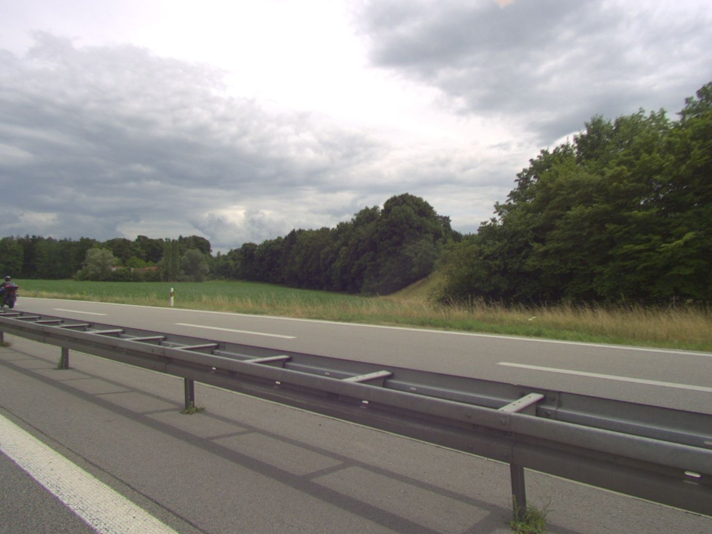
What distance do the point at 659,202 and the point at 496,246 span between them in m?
9.20

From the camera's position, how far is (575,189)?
2942cm

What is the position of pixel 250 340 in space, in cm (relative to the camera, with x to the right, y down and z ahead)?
(-278, 189, 1257)

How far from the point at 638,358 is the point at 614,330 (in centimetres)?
780

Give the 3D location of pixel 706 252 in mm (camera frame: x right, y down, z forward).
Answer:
(17332, -708, 24713)

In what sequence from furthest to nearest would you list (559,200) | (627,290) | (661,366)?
1. (559,200)
2. (627,290)
3. (661,366)

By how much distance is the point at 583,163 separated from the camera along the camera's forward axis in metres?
34.4

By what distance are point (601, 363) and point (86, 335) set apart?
31.7ft

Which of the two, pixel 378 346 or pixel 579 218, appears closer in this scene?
pixel 378 346

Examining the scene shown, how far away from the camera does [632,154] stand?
2791 centimetres

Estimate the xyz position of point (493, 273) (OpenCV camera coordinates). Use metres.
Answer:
(8.91, 0.39, 31.86)

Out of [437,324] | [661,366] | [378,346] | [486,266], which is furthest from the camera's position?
[486,266]

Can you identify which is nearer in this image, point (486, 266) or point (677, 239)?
point (677, 239)

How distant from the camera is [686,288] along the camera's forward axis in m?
24.4

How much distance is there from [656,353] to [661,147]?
20.7 metres

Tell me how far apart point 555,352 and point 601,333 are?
7.56 meters

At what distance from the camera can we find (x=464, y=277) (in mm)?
32750

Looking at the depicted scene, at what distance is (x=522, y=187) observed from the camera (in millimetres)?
43182

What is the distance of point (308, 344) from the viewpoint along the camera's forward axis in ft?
39.9

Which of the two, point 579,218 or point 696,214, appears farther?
point 579,218

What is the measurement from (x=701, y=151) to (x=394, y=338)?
849 inches

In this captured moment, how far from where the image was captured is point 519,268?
30.7 meters

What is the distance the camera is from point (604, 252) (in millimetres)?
27866
